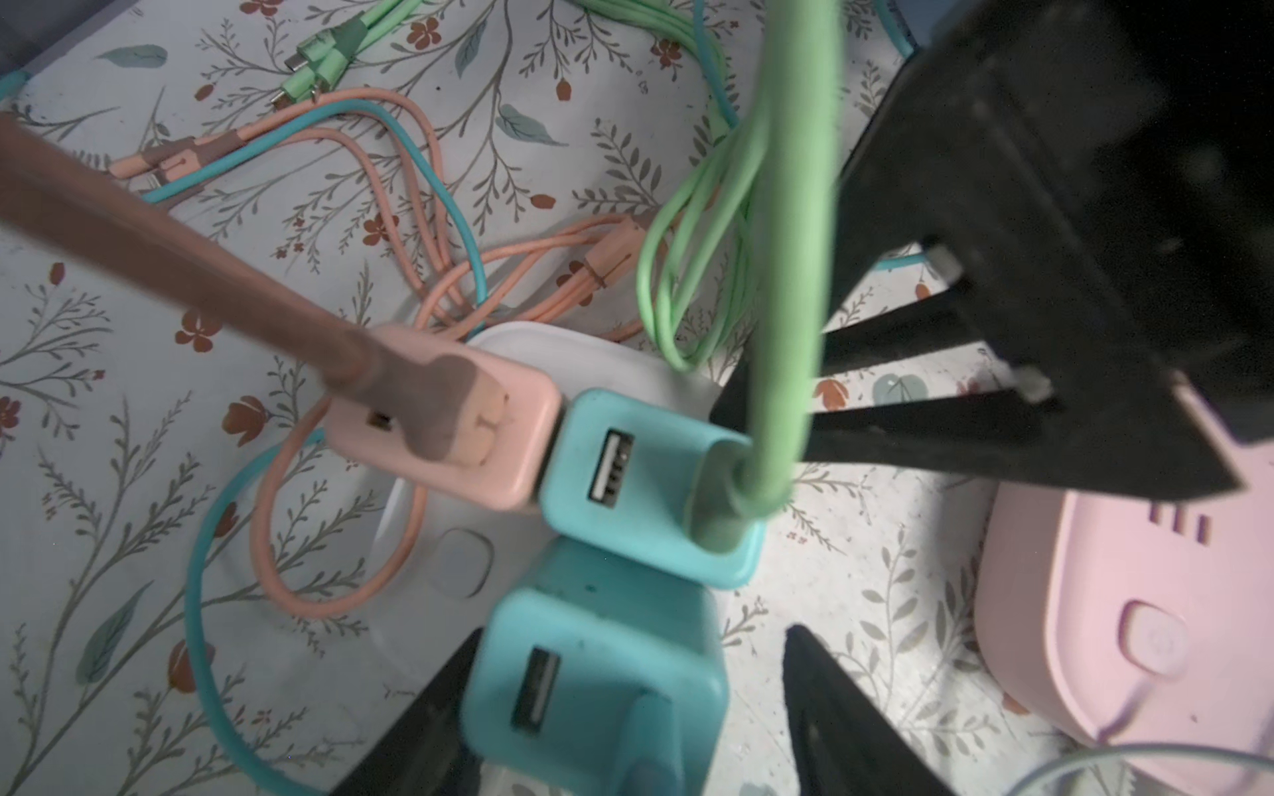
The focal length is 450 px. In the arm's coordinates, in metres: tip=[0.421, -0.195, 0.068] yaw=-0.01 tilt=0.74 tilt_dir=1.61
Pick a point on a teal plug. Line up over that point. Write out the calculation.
Teal plug: at (630, 457)
Spot straight below the gripper: (640, 610)
Offset right in the picture ≈ 0.001 m
Offset up in the picture ≈ 0.036 m
Picture right, in the arm's axes = (cos(yaw), sin(yaw)) = (cos(-0.01), sin(-0.01)) = (1.000, -0.010)
Picture up, in the arm's axes = (-sin(yaw), cos(yaw)) = (0.010, 1.000)
Move = offset right × picture right + offset up × picture up = 0.001 × (1.000, -0.010) + 0.036 × (0.010, 1.000) = (0.001, 0.036) m
Goal = tip + move = (0.421, -0.195) + (0.001, 0.036) = (0.422, -0.159) m
Distance to move = √(0.001² + 0.036²) = 0.036 m
Lined up before moving (within 0.02 m)? 0.036 ≥ 0.02, so no
